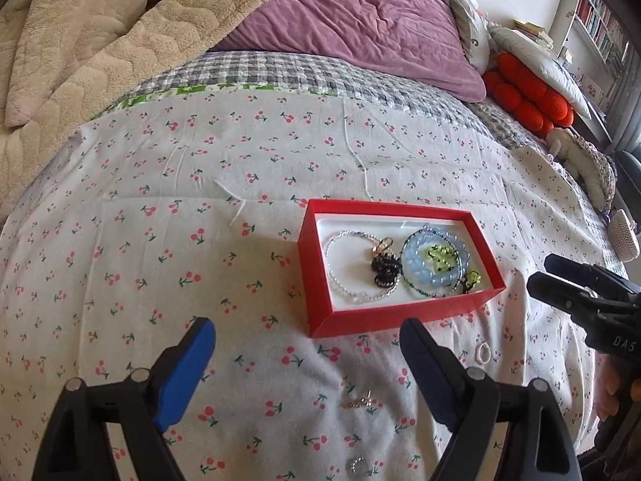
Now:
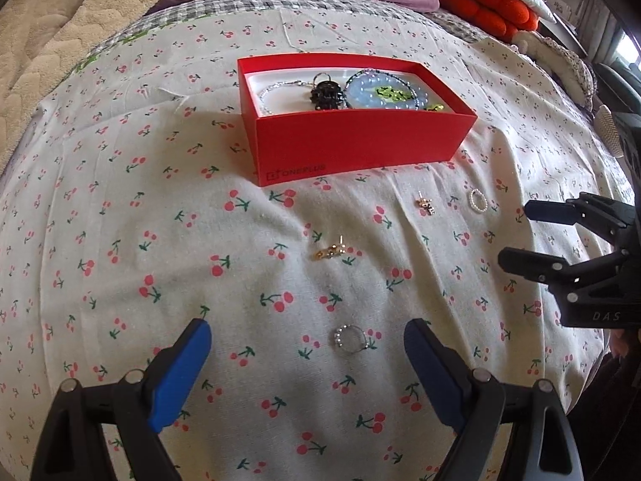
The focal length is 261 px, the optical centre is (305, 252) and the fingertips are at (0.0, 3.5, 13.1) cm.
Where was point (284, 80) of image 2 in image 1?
[348, 227]
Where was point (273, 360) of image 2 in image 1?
out of view
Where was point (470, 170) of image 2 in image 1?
[485, 322]
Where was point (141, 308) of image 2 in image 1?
[197, 428]
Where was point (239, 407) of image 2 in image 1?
out of view
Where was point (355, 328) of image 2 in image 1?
[366, 460]
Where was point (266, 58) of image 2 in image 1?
[336, 201]
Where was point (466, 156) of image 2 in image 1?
[485, 308]
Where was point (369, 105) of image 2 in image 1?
[419, 279]
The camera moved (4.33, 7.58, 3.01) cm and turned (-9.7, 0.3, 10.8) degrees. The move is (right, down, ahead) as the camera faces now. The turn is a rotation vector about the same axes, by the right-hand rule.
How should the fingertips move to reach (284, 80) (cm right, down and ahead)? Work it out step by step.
Match in image 1: (348, 227)
Lens distortion: too large to triangulate
Depth by eye: about 17.3 cm
Right of the camera: about -1.7 cm
Down from the camera: about -13.6 cm
Offset = (right, down, depth) - fingertips = (-1.7, -13.6, 17.3) - (0.0, 3.5, 13.1) = (-1.7, -17.1, 4.2) cm
Between the fingers? no
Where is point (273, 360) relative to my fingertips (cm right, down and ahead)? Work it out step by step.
Match in image 1: out of view, so can't triangulate
Depth by eye: about 12.4 cm
Right of the camera: about -1.7 cm
Down from the camera: about 5.5 cm
Offset = (right, down, depth) - fingertips = (-1.7, 5.5, 12.4) - (0.0, 3.5, 13.1) = (-1.7, 2.0, -0.7) cm
Between the fingers? maybe
